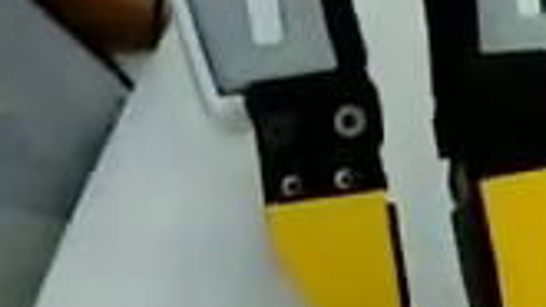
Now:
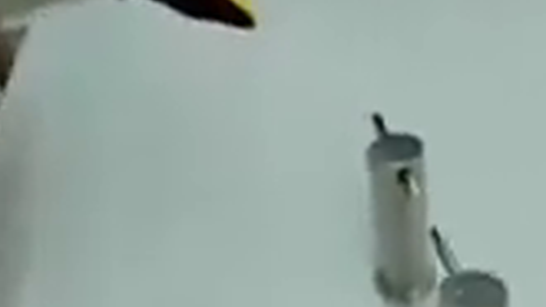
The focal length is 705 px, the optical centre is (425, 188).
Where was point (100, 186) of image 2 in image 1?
hidden
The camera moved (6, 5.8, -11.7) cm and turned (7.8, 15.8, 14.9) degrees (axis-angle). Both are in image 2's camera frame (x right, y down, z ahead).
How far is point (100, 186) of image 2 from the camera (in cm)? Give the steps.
Match in image 1: hidden, so can't triangulate
Estimated depth ≈ 33.8 cm
